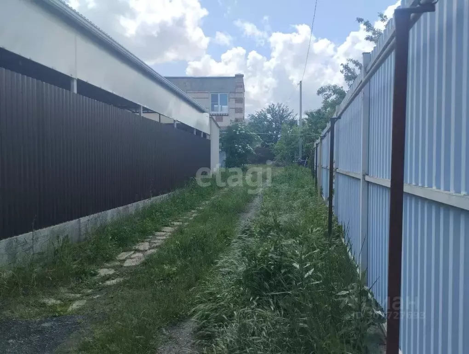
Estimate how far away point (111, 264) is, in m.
5.012
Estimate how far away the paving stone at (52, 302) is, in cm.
369.1
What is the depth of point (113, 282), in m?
4.355
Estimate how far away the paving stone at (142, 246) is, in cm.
594.9
